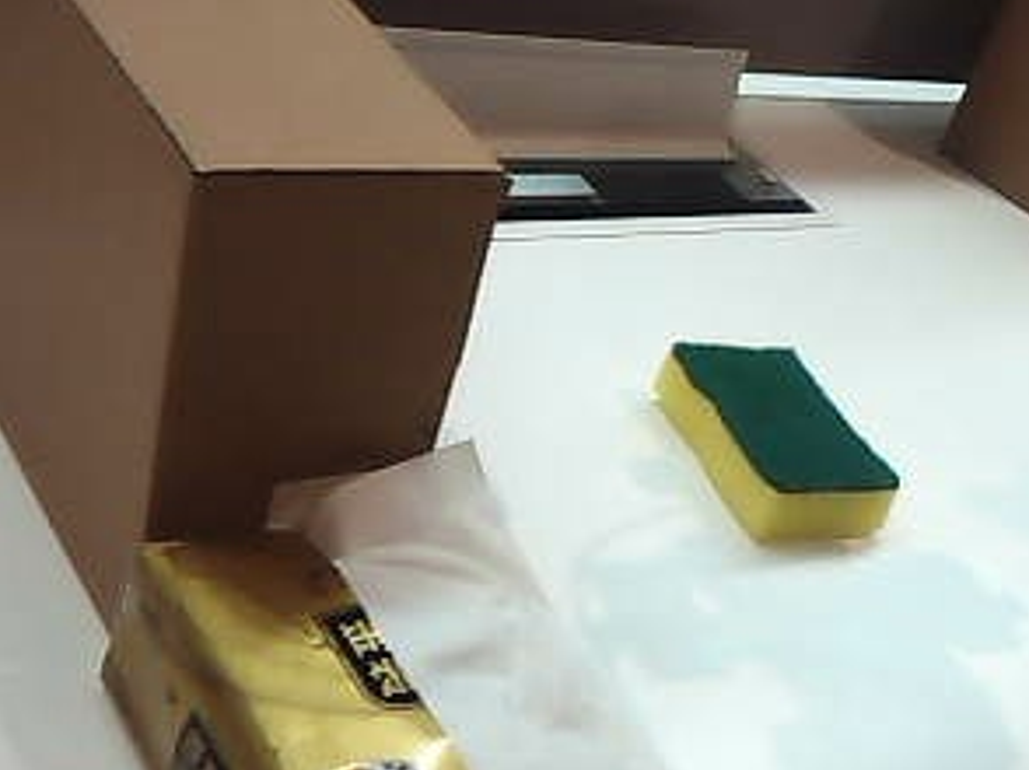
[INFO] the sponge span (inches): 4.5
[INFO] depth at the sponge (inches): 26.5
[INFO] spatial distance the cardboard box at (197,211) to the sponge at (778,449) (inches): 12.5
